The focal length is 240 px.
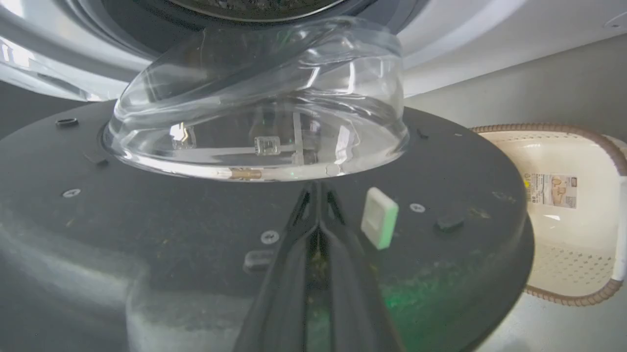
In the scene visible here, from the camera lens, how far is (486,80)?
0.489m

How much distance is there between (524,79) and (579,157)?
0.165 m

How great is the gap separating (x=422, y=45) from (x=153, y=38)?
13.64 inches

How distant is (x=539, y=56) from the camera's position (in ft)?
1.173

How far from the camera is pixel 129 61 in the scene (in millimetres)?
304

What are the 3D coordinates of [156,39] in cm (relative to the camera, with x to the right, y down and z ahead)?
(-19.8, -17.0, 29.5)

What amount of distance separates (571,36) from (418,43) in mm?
193

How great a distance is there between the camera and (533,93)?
41.8 cm

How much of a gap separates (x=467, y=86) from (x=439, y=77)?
0.424 feet

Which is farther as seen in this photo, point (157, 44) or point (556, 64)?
point (556, 64)

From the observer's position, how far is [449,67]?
1.299 feet

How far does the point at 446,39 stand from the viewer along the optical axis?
297 millimetres

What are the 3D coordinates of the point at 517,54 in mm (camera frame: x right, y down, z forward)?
(301, -177, 341)

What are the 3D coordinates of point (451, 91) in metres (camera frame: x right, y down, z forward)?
(0.329, -0.198, 0.565)

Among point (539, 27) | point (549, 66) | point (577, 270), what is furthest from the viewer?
point (549, 66)

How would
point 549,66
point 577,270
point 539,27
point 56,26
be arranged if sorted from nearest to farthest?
point 56,26 → point 539,27 → point 577,270 → point 549,66

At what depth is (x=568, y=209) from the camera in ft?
1.265

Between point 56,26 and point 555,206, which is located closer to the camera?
point 56,26

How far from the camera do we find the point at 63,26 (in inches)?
8.63

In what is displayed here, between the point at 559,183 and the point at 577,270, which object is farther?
the point at 559,183

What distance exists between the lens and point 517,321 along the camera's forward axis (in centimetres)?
48.5

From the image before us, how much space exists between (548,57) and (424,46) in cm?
25.7

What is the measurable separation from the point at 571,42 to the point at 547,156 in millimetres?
187
